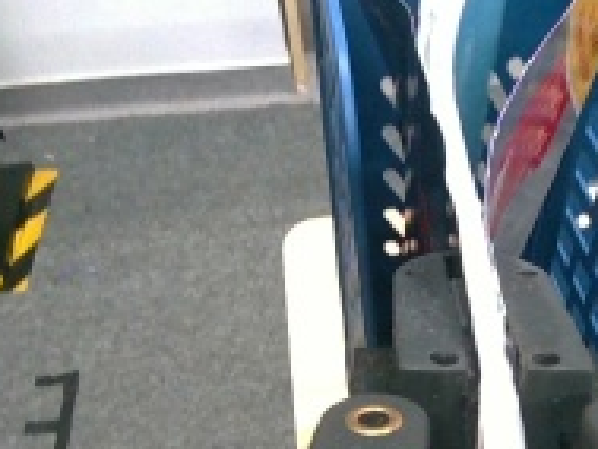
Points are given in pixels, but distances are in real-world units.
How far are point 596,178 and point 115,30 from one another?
4.819ft

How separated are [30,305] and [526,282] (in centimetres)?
128.1

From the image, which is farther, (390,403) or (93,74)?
(93,74)

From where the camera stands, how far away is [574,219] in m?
0.235

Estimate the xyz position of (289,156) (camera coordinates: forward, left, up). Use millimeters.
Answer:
(1483, 14, 142)

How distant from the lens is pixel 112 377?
1.137 metres

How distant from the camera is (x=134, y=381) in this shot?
1129mm

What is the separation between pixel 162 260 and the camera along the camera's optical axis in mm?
1307

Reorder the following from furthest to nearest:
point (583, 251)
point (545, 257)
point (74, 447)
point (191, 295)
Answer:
point (191, 295) → point (74, 447) → point (545, 257) → point (583, 251)

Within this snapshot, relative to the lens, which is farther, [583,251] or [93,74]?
[93,74]

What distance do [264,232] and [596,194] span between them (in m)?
1.127

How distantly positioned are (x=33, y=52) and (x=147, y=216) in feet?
1.555

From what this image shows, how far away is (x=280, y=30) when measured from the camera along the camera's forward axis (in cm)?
157.0

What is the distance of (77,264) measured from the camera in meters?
1.326

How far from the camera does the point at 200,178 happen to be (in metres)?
1.456

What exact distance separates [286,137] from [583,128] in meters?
1.320

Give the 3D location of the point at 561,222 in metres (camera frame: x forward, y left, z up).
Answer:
(0.247, -0.098, 0.001)

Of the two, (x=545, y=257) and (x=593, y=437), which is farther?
(x=545, y=257)

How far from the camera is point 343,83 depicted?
126 mm

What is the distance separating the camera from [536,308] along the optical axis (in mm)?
88

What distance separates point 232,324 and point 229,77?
2.175ft

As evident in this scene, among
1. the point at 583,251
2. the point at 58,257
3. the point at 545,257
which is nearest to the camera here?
the point at 583,251

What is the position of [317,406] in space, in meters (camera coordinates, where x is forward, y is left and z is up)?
(0.387, -0.011, -0.104)
